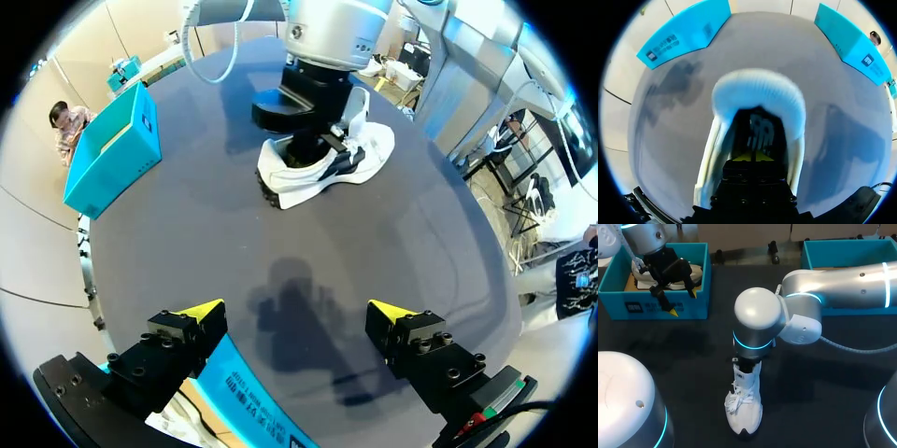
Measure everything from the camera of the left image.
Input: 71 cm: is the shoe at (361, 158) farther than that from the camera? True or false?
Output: False
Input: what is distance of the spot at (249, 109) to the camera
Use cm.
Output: It's 43.8 cm away.
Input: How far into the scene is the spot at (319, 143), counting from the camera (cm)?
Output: The depth is 26.6 cm.
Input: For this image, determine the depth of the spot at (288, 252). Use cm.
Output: Roughly 32.4 cm from the viewpoint.
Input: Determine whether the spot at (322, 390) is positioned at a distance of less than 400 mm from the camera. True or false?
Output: True
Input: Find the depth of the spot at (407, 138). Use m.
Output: The spot at (407, 138) sits about 0.408 m away.
